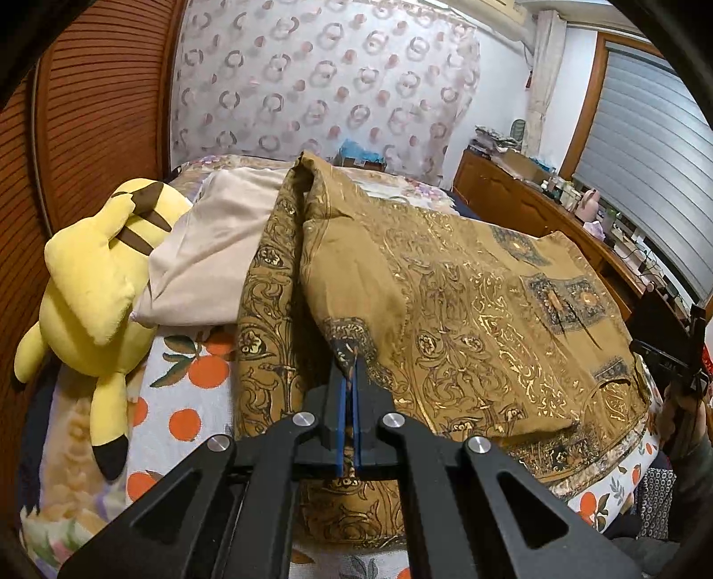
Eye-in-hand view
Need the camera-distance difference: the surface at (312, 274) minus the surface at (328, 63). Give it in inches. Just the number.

-46.6

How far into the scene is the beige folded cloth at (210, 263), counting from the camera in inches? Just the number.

6.9

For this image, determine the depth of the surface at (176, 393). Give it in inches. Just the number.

5.0

